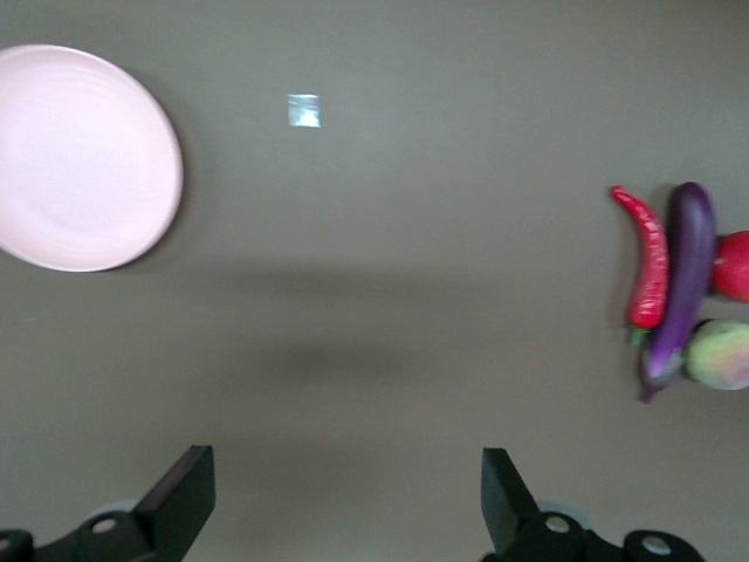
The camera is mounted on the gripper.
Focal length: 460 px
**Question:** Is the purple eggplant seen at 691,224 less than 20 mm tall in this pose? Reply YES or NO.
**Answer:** NO

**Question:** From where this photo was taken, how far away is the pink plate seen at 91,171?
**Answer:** around 432 mm

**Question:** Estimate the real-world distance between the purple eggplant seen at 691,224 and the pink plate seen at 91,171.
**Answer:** around 607 mm

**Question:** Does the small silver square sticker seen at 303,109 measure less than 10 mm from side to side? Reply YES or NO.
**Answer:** NO

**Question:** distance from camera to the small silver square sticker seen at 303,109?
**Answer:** around 441 mm

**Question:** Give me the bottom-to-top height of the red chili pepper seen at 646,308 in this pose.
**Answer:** around 20 mm

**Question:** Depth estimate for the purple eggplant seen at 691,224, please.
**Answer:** around 472 mm

